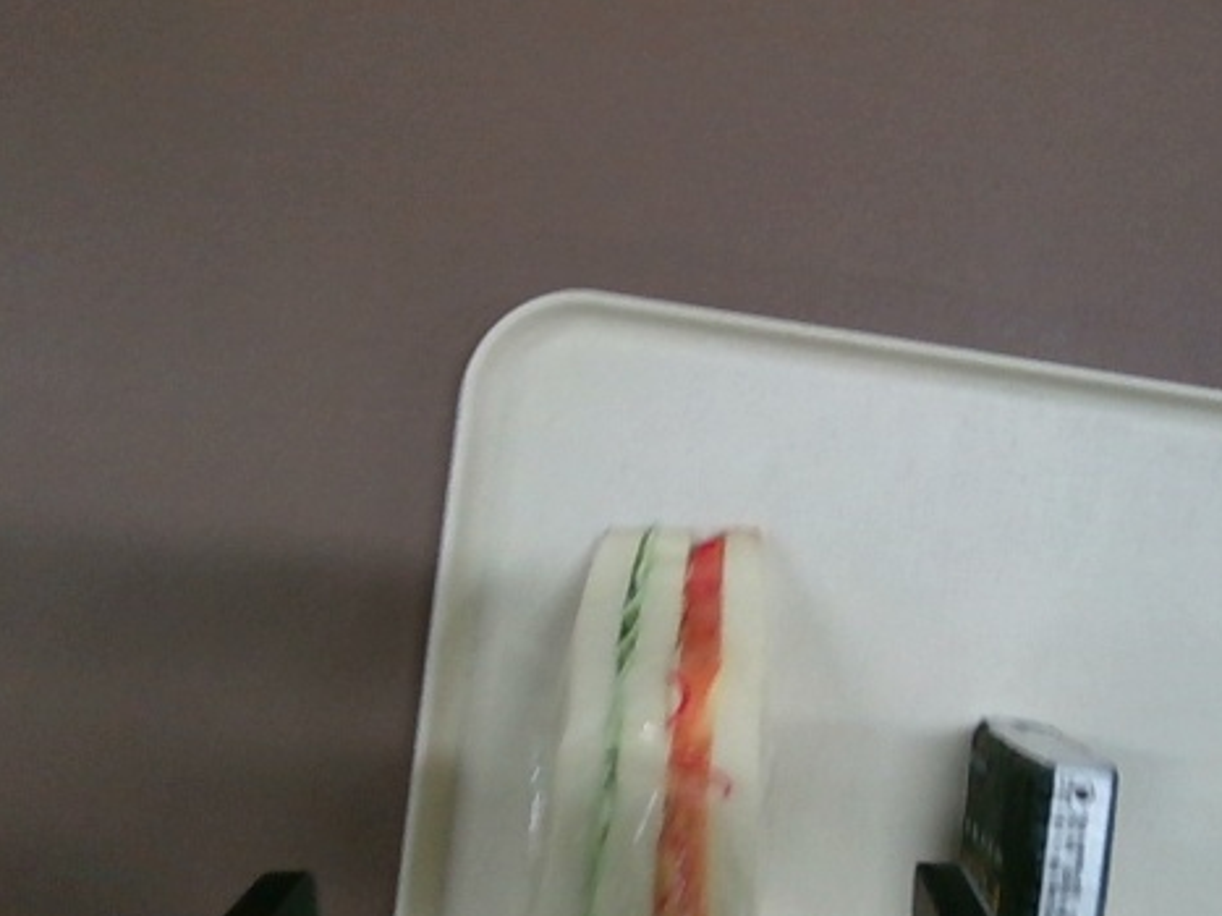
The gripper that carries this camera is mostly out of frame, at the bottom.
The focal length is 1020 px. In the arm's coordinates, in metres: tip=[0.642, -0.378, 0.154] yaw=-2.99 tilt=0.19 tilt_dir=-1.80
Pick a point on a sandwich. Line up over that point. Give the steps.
Sandwich: pixel (647, 812)
Going straight down, the gripper lands at: (680, 773)
Offset right in the picture: about -0.007 m
Offset up in the picture: about -0.007 m
Picture right, in the arm's axes = (cos(yaw), sin(yaw)) = (cos(-2.99), sin(-2.99)) = (-0.989, -0.151)
Picture up, in the arm's axes = (-sin(yaw), cos(yaw)) = (0.151, -0.989)
Move = offset right * picture right + offset up * picture up = -0.007 * (-0.989, -0.151) + (-0.007) * (0.151, -0.989) = (0.006, 0.008) m
New position = tip + move = (0.642, -0.378) + (0.006, 0.008) = (0.648, -0.370) m
Length of the move = sqrt(0.006^2 + 0.008^2) = 0.010 m
Already lined up (within 0.02 m)? 0.010 < 0.02, so yes
